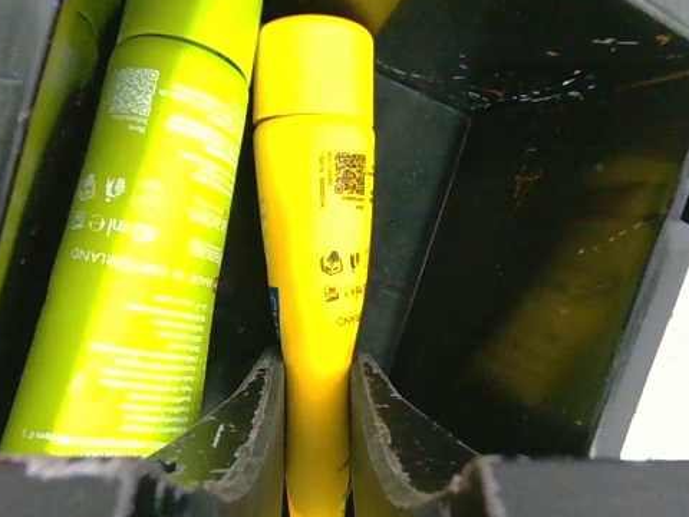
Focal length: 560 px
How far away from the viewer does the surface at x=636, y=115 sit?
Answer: around 116 millimetres
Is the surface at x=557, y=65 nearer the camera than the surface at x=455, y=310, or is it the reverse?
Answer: the surface at x=557, y=65
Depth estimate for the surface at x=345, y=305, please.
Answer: around 126 millimetres
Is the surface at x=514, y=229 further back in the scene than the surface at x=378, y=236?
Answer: nope
